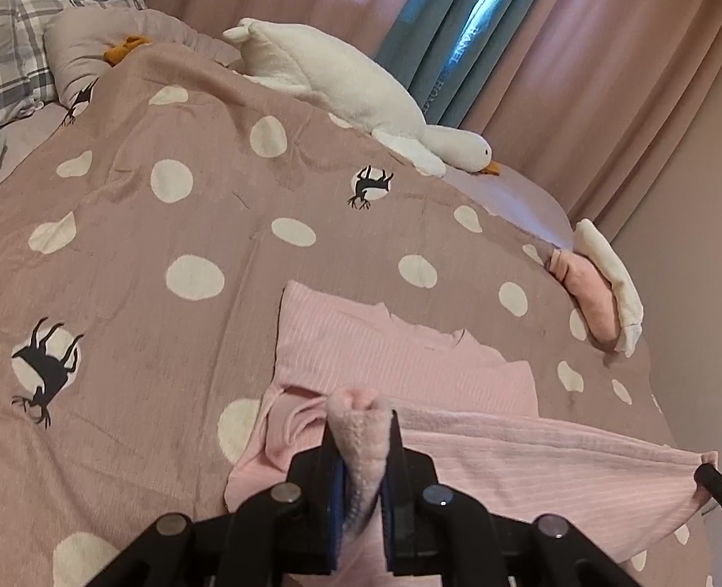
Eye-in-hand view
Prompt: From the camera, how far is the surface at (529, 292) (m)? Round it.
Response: 0.68 m.

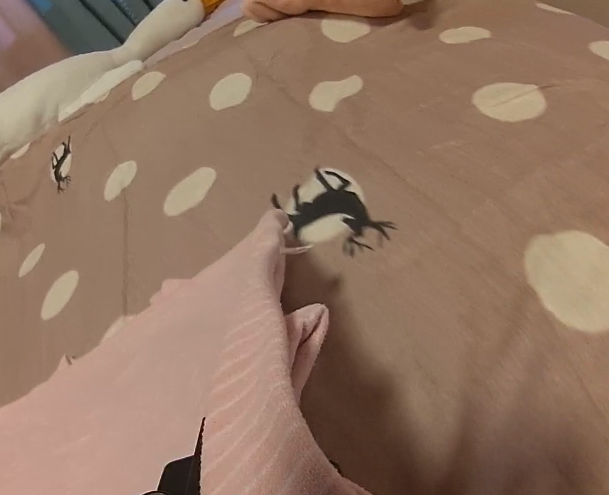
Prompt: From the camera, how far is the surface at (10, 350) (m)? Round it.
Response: 0.38 m.

